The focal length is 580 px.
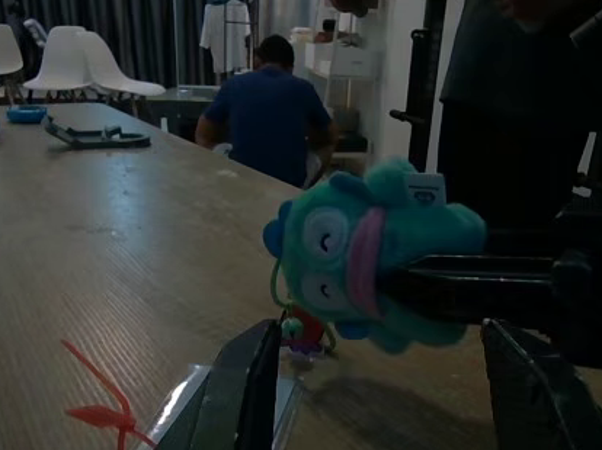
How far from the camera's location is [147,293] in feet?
1.409

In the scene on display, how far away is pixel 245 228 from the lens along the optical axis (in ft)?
1.921

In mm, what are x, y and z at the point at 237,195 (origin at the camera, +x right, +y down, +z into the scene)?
(-71, -37, 708)

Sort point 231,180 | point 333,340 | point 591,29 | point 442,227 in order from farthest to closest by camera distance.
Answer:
point 231,180, point 333,340, point 442,227, point 591,29

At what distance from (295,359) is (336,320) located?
0.168 ft

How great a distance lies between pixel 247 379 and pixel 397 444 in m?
0.206

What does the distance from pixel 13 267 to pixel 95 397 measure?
0.662 ft

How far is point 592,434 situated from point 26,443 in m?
0.261

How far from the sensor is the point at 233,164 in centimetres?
85.8

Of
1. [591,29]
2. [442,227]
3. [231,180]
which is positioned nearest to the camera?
[591,29]

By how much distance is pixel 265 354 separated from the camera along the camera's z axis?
0.307ft

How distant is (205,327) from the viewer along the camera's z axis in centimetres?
38.6

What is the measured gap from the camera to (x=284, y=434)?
274 mm

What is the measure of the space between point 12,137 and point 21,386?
0.738m

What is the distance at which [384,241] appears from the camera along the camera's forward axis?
0.255 metres

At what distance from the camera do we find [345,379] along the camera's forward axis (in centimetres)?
31.5

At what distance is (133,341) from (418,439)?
183 millimetres

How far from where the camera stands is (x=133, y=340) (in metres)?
0.366

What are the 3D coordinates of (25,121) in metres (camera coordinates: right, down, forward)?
(-0.472, -0.179, 1.075)

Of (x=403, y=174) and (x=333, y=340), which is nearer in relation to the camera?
(x=403, y=174)

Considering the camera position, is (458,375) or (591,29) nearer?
(591,29)

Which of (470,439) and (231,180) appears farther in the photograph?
(231,180)

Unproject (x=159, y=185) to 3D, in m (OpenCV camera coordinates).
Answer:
(-0.166, -0.049, 0.725)
